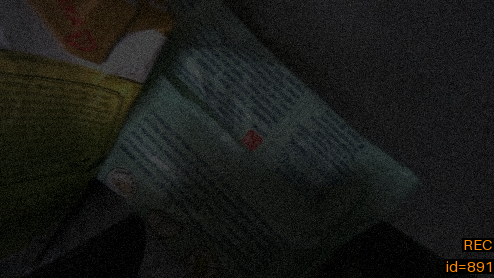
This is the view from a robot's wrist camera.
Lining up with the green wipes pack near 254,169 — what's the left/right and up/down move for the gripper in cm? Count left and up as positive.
-0.3, +2.8

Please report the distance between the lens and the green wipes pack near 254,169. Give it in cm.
8.1

